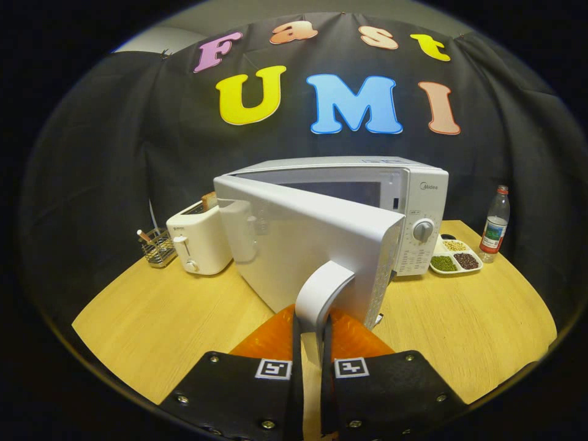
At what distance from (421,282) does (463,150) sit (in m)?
0.659

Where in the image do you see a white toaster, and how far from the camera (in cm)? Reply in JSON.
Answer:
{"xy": [199, 242], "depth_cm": 41.0}

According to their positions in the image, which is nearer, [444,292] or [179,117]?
[444,292]

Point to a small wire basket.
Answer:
(158, 246)

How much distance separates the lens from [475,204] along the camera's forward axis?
584mm

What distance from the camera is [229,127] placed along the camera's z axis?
0.721 m

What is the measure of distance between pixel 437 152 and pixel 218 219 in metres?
0.800

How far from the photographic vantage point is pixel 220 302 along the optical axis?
35.6 cm

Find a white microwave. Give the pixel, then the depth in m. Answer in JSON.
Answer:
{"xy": [405, 190], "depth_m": 0.267}

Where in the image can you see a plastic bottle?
[495, 226]

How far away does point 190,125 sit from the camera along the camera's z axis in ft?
2.382

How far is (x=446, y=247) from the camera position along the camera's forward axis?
1.347 ft

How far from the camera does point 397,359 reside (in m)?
0.057

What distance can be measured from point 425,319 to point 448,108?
2.779 feet

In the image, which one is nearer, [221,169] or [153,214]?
[221,169]

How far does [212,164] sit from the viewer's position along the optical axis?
0.788 metres

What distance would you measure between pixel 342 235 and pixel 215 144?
83.1 cm

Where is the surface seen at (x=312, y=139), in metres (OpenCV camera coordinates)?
(0.062, -0.348, 0.697)

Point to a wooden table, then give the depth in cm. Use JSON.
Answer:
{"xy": [172, 324], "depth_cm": 29.0}

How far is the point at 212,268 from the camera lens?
44.6 cm

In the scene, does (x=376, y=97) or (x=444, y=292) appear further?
(x=376, y=97)

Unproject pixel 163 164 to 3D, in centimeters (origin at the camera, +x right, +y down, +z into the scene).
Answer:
(-64.2, -31.7, 79.6)
